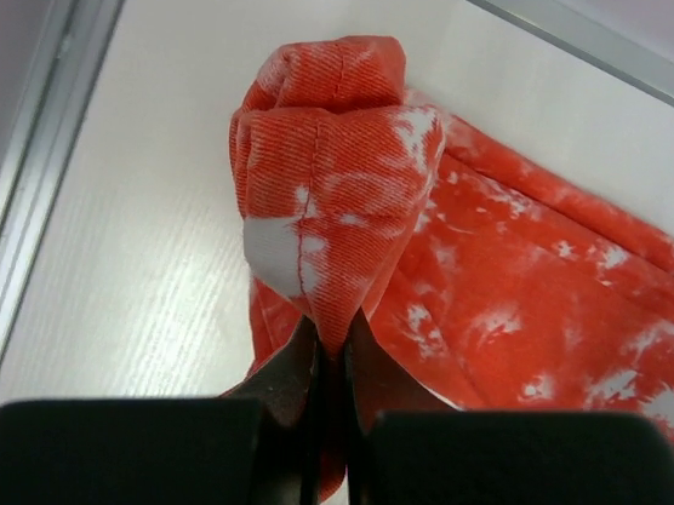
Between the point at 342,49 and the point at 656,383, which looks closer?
the point at 342,49

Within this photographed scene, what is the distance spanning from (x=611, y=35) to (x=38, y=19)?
38.1cm

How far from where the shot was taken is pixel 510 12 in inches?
12.71

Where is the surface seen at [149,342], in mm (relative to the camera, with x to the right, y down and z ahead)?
(-125, 60, 315)

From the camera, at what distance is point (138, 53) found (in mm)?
289

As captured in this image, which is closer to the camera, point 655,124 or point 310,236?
point 310,236

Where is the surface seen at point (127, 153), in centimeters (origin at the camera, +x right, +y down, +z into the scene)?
(-13.1, -6.2, 29.6)

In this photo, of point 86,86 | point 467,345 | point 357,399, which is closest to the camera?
point 357,399

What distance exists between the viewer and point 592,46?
1.096ft

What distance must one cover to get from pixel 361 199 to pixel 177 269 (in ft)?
0.776

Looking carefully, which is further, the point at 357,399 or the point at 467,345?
the point at 467,345

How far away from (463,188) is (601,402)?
0.660ft

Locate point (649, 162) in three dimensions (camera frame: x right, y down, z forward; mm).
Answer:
(229, -66, 345)

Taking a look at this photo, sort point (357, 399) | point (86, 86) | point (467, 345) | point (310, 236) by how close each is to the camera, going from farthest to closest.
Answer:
point (467, 345) → point (86, 86) → point (310, 236) → point (357, 399)

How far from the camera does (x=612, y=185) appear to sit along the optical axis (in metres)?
0.343

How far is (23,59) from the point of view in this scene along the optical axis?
0.292 metres

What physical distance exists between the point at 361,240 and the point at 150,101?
0.795 ft

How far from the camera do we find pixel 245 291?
12.52 inches

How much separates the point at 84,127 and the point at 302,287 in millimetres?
252

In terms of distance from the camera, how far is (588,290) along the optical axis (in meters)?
0.343

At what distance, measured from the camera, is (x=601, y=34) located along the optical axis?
1.093ft

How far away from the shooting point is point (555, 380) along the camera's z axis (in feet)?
1.153

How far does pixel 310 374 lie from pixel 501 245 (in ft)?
0.890
